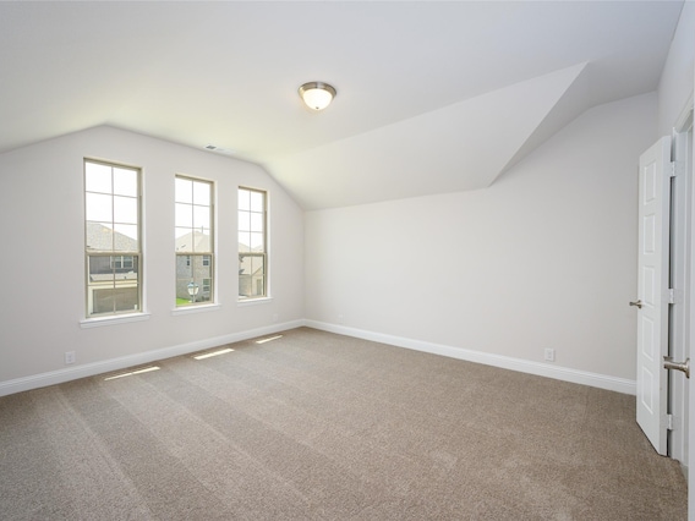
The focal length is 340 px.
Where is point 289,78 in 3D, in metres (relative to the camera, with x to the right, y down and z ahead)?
(-0.49, -1.52, 2.86)

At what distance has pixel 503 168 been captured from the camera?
13.0 feet

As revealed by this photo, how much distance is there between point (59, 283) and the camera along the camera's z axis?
366 centimetres

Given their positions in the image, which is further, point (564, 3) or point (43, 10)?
point (564, 3)

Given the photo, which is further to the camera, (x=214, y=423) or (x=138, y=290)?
(x=138, y=290)

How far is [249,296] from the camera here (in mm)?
5684

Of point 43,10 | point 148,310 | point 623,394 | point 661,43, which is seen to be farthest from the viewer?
point 148,310

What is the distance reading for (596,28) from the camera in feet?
7.60

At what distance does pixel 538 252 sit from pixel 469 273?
85 centimetres

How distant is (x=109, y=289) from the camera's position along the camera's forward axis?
413 centimetres

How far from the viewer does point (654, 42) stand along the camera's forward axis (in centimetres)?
248

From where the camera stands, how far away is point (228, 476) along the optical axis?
2163mm

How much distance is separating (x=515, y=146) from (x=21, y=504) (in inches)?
187

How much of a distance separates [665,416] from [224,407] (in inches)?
133

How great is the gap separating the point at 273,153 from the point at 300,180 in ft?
2.37

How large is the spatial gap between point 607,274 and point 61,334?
227 inches

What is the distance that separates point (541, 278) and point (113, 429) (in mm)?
4386

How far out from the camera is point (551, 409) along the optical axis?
3089 millimetres

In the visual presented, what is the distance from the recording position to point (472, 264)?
4426 mm

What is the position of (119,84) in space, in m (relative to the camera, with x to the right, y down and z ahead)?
(-1.84, -1.42, 2.76)

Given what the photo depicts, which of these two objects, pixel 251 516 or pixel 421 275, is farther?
pixel 421 275

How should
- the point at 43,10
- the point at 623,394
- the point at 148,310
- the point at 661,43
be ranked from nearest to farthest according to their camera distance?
the point at 43,10, the point at 661,43, the point at 623,394, the point at 148,310

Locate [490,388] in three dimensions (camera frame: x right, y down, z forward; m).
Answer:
(1.47, 1.32, 3.57)
